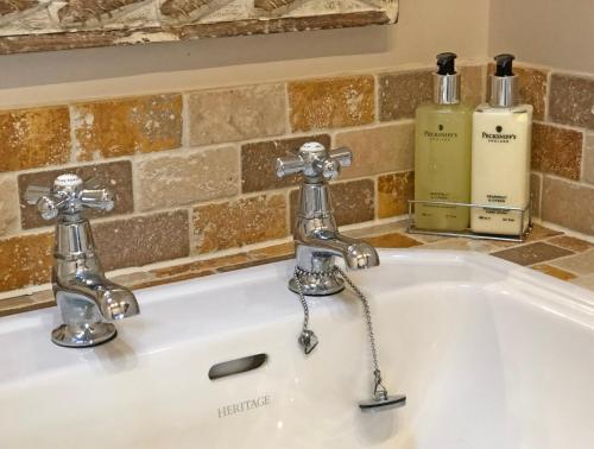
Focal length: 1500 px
What is the maximum extent of the white liquid soap? Roughly is fine.
0.2 m
Is the breadth of the pump nozzle located at (504, 83) smaller than 0.01 m? True or false?
false
0.02 m of clearance, enough for the white liquid soap? True or false?
false
So how long's the clear glass bottle located at (443, 153)? Roughly is fine.
0.2 m
